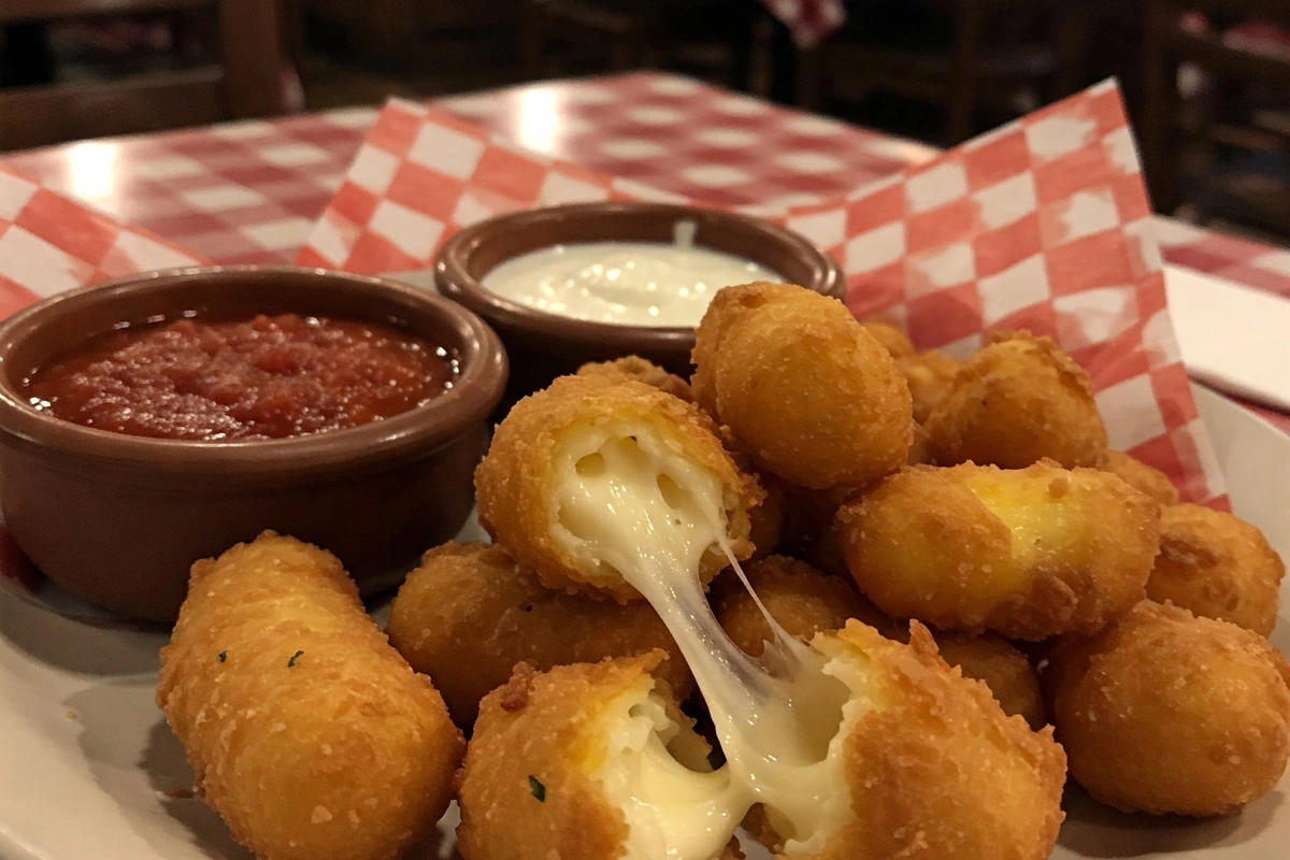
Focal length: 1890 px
the red marinara sauce seen at 243,380 z-depth: 12.3 in.
depth at the brown ceramic ramekin seen at 608,221: 15.5 in.
the white creamy dipping sauce seen at 626,278 observed depth: 14.6 in.
the point at 210,490 distance to camera: 11.1 in.
